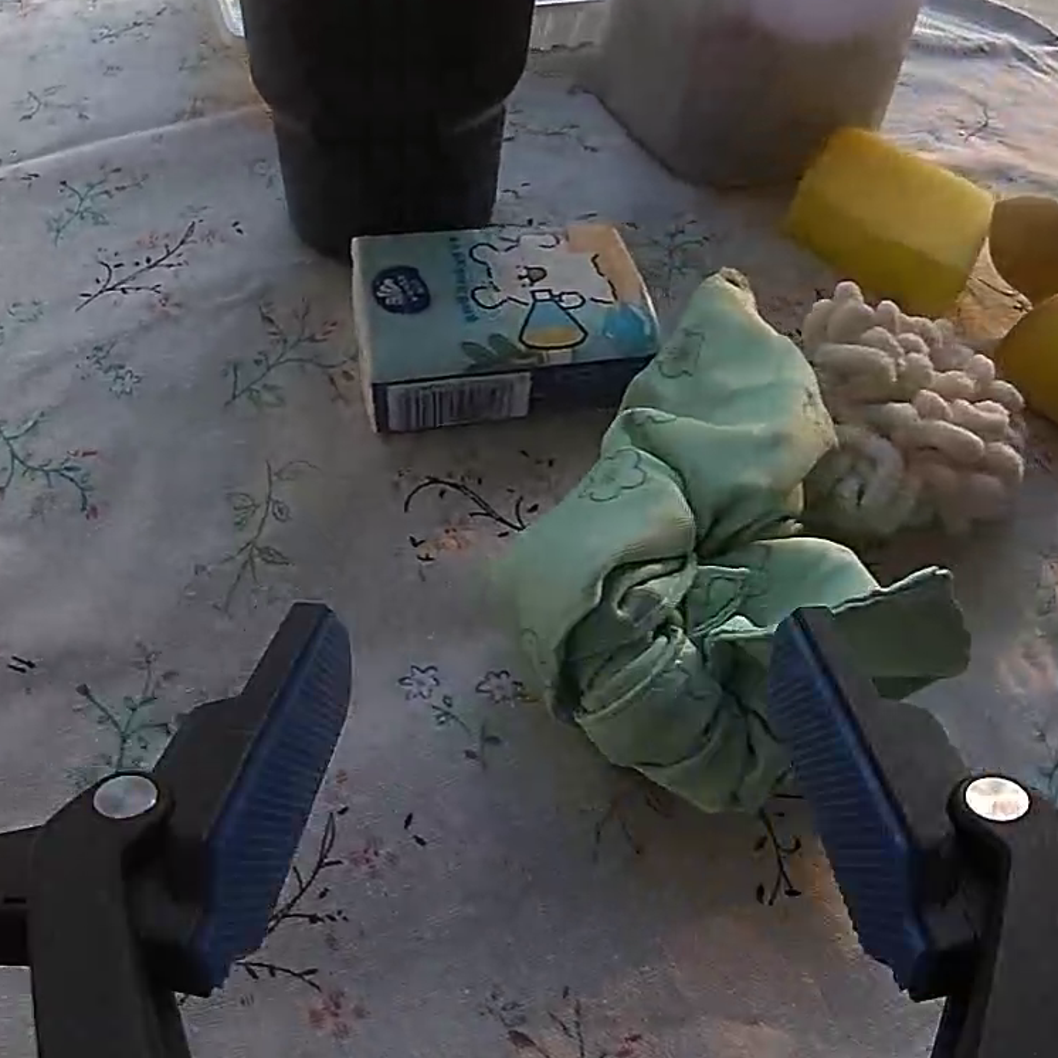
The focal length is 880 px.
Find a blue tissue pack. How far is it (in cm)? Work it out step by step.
Location: (501, 325)
Opposite edges: (357, 338), (651, 302)
Apparent size = √((651 - 357)² + (338 - 302)²) = 296 px
Physical size ≈ 7.5 cm
Distance = focal length × physical size / apparent size = 880 × 7.5 / 296 = 22.3 cm
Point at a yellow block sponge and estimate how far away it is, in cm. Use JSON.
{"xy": [882, 213], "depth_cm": 27.1}
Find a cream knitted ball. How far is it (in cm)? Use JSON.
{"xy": [919, 404], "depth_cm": 19.9}
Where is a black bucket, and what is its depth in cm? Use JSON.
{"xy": [380, 34], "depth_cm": 18.9}
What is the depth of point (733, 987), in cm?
14.0
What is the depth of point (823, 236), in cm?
28.3
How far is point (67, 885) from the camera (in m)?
0.060
